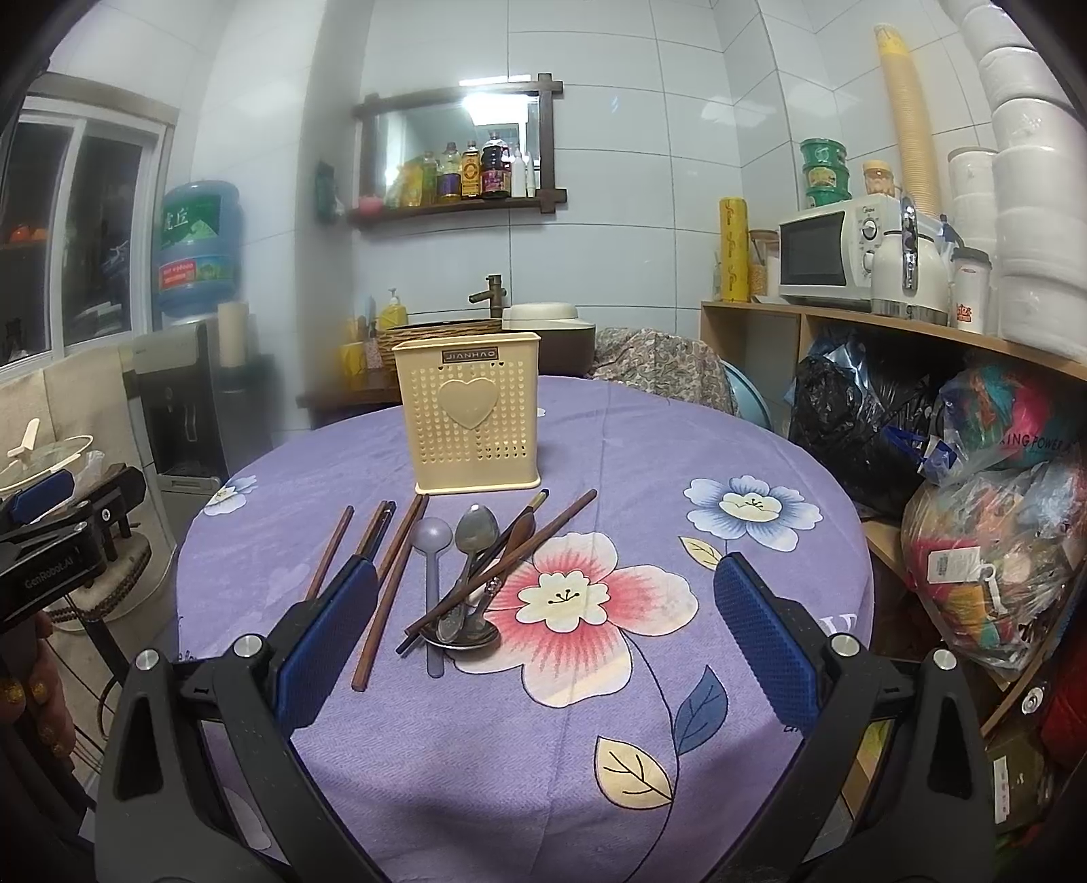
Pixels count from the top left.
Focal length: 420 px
- How much is the width of the beige perforated utensil holder at (466, 390) in cm? Roughly is fine. Number only.
= 13
- the depth at the microwave at (828, 243) in cm? Roughly is fine. Number only.
= 76
- If I'm looking through this camera, how far away is the beige perforated utensil holder at (466, 390) in cm? Roughly is fine. Number only.
= 39
- What depth does the camera see the metal spoon at (432, 538) at in cm? Roughly is fine. Number only.
= 33
